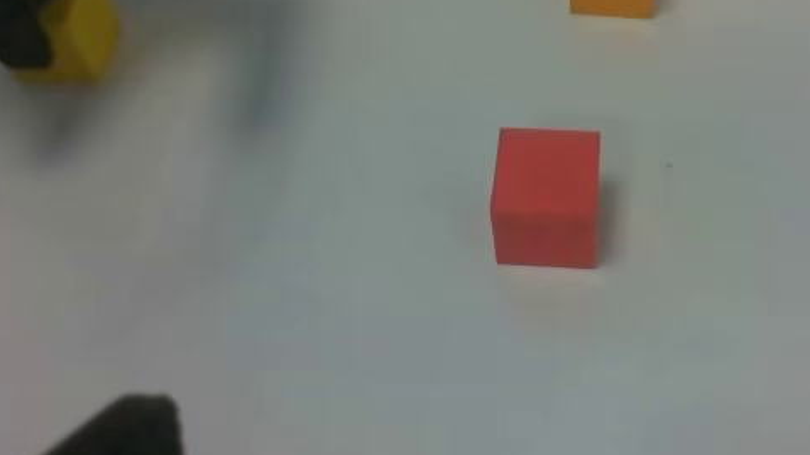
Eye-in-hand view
the red cube - width:
3.9 cm.
the yellow block located at (82, 24) z distance from camera:
46.9 cm.
